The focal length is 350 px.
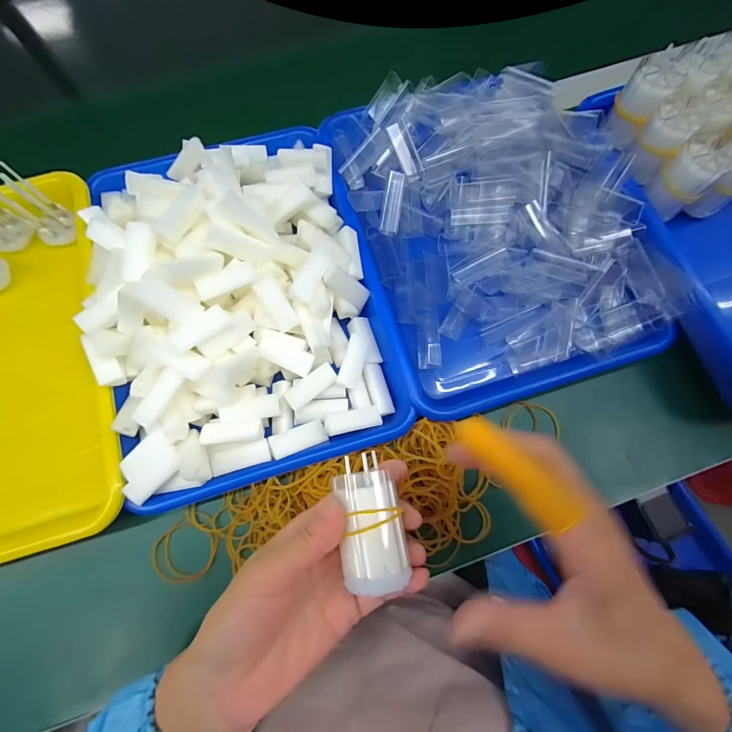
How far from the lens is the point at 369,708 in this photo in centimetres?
21.7

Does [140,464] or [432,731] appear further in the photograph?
[140,464]

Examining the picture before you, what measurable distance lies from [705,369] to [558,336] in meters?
0.14

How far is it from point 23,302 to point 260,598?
413 mm

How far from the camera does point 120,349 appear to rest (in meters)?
0.27

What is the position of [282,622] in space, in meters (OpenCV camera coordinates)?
(-0.045, 0.137, 0.188)

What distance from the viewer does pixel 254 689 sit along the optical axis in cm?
18.1

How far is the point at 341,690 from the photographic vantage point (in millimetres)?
233

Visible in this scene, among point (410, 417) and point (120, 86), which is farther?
point (120, 86)

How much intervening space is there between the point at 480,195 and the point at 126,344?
333 mm

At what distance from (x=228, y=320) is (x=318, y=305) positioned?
0.07 meters

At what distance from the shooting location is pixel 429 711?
20.9 cm

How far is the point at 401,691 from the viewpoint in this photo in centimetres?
22.6

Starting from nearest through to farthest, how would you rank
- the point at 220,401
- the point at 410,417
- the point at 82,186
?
the point at 220,401 → the point at 410,417 → the point at 82,186

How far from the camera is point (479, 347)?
0.33 metres

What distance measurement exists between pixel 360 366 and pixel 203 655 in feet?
0.68

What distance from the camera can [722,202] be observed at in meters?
0.32

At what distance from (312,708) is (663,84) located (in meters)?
0.55

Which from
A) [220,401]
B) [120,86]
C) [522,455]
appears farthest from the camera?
[120,86]

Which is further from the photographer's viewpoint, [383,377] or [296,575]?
[383,377]

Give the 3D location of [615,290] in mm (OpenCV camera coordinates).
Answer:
(221, -67, 313)

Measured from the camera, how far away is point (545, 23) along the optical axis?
1.641 feet

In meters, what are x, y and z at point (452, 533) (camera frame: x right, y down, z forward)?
(0.070, 0.136, 0.285)
